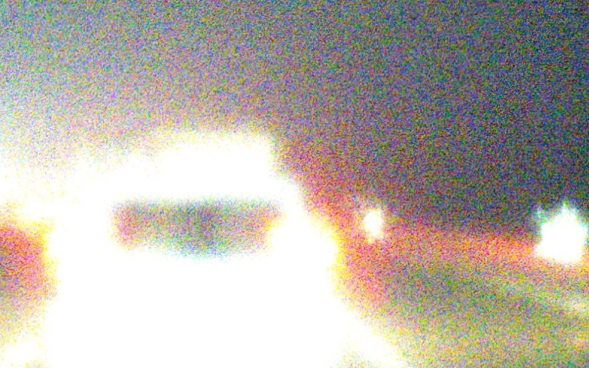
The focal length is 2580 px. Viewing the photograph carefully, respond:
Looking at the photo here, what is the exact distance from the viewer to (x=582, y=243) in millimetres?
38462

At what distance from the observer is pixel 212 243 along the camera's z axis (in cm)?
1577

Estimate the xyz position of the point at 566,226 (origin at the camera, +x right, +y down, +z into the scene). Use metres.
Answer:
(4.03, 0.63, 38.42)

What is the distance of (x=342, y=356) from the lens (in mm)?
15797

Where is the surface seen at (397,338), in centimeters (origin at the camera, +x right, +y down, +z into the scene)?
(62, 93, 1566)

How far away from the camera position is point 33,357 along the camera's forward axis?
15.5 metres

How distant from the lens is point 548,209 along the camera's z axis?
3830 cm

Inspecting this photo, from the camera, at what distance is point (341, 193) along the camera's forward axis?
15.9 m

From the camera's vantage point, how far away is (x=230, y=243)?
15.8m

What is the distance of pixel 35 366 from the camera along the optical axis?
15.5 m

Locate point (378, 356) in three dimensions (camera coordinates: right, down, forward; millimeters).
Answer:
(516, 1043, 15753)

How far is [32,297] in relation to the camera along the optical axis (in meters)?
15.8
